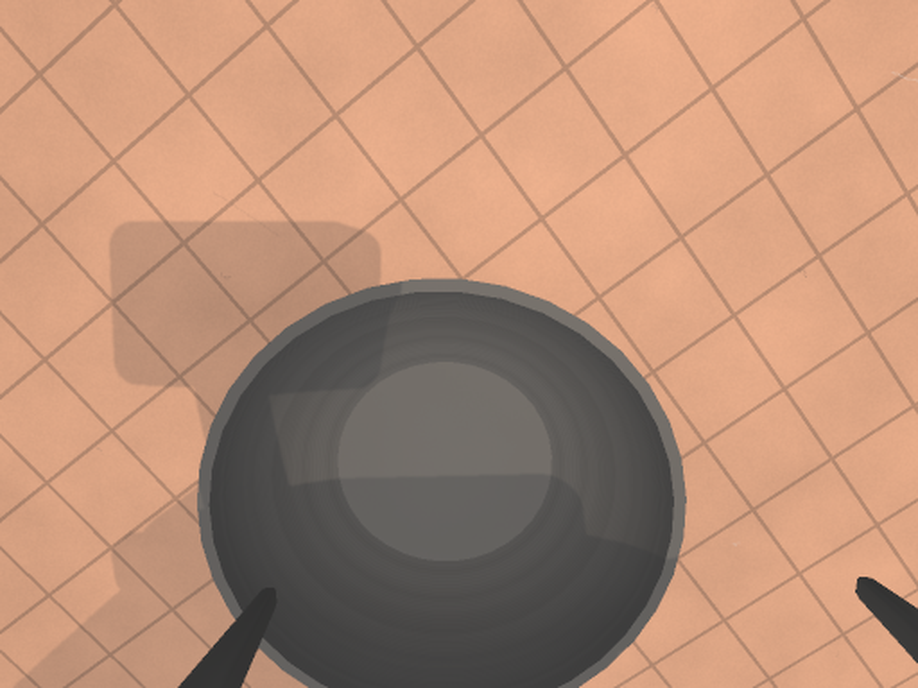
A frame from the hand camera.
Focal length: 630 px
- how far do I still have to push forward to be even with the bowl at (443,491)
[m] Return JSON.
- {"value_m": 0.078}
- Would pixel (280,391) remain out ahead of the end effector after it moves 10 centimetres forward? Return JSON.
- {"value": false}
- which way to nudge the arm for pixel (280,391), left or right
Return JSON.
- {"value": "left"}
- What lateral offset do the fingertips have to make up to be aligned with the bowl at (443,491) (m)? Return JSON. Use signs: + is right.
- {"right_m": -0.023}
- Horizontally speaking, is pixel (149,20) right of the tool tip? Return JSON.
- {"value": false}
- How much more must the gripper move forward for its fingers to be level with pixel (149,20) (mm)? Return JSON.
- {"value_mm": 82}
